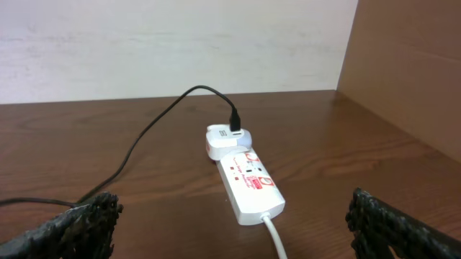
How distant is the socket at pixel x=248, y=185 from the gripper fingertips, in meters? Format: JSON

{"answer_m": 0.206}

